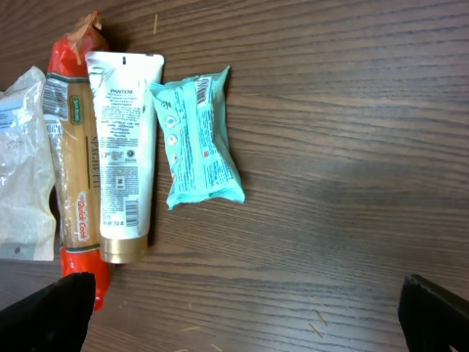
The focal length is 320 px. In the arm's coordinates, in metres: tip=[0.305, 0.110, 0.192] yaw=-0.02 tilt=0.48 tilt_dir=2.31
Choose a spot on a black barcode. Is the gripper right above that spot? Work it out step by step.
Black barcode: at (55, 91)
Going straight down, the gripper lands at: (320, 194)
Error right in the picture: about -0.253 m
Error up in the picture: about 0.097 m
Picture right, in the arm's axes = (cos(yaw), sin(yaw)) = (cos(-0.02), sin(-0.02)) = (1.000, -0.020)
Picture up, in the arm's axes = (-sin(yaw), cos(yaw)) = (0.020, 1.000)
Move = error right * picture right + error up * picture up = -0.253 * (1.000, -0.020) + 0.097 * (0.020, 1.000) = (-0.251, 0.102) m
Goal = tip + move = (0.305, 0.110) + (-0.251, 0.102) = (0.054, 0.212) m
Length of the move = sqrt((-0.251)^2 + 0.102^2) = 0.271 m
Lined up (within 0.02 m)? 0.271 >= 0.02, so no
